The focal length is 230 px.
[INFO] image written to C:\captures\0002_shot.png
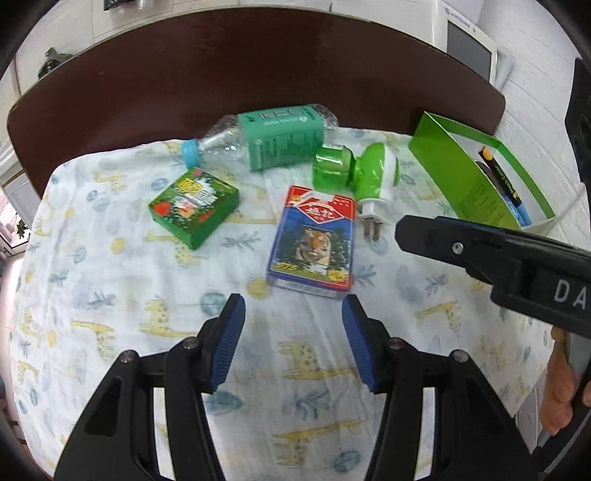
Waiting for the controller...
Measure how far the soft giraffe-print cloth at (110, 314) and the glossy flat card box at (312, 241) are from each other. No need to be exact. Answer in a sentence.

The segment joining the soft giraffe-print cloth at (110, 314) and the glossy flat card box at (312, 241) has a length of 17 centimeters.

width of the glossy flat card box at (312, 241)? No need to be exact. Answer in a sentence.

The estimated width of the glossy flat card box at (312, 241) is 6 centimeters.

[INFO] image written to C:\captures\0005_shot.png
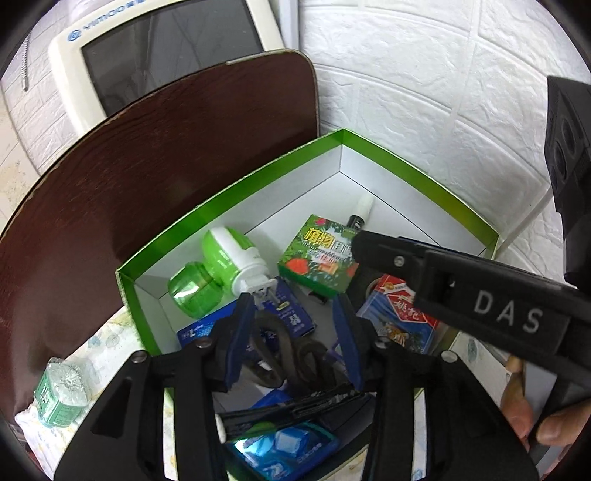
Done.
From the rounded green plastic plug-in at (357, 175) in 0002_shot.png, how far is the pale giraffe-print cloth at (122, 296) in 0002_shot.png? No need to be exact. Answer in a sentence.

A straight line from the rounded green plastic plug-in at (357, 175) in 0002_shot.png to the pale giraffe-print cloth at (122, 296) in 0002_shot.png would be 22 centimeters long.

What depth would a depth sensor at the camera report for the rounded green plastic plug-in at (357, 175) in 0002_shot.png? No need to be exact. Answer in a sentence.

The estimated depth of the rounded green plastic plug-in at (357, 175) in 0002_shot.png from the camera is 18 centimeters.

